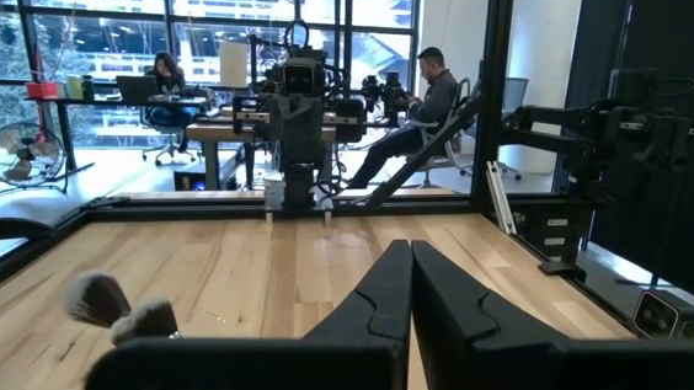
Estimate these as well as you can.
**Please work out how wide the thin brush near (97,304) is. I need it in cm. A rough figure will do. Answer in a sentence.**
The width across the thin brush near (97,304) works out to 4 cm.

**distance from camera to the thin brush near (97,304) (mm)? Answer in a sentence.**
The camera sees the thin brush near (97,304) at a depth of 254 mm.

